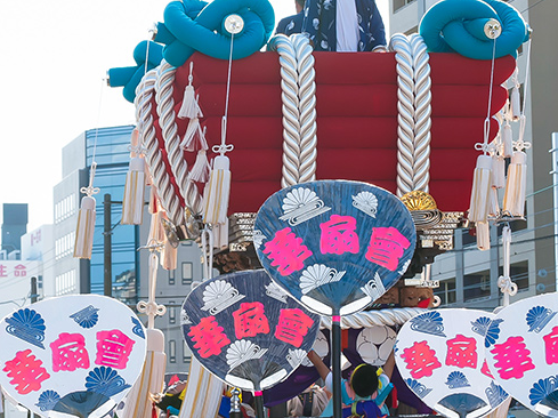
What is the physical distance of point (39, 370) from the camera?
643cm

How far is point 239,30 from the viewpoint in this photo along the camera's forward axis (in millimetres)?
10134

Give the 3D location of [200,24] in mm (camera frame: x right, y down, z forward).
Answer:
(-569, -1333, 10168)

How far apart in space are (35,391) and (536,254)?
34555 millimetres

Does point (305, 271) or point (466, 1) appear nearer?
point (305, 271)

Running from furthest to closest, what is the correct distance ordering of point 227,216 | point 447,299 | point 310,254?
point 447,299, point 227,216, point 310,254

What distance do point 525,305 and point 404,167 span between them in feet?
14.8

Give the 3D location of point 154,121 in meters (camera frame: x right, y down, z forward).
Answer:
(-0.95, -0.67, 10.75)

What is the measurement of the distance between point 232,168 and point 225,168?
29 centimetres

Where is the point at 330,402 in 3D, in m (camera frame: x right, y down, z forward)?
(0.39, 1.47, 10.79)

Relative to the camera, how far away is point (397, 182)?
10.7m

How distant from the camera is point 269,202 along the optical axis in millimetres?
6267

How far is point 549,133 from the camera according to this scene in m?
41.1

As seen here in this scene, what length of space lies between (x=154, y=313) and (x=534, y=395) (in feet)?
16.0

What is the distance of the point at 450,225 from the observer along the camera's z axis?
10.9 m

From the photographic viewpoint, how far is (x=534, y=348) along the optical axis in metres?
6.16

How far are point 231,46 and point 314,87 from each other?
2.38 ft

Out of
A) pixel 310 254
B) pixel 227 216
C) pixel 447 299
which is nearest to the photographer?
pixel 310 254

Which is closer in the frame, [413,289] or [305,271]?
[305,271]

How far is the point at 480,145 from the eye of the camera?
10.8m

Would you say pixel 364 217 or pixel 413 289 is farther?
pixel 413 289

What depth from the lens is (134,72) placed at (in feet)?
38.1

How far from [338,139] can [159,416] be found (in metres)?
2.96
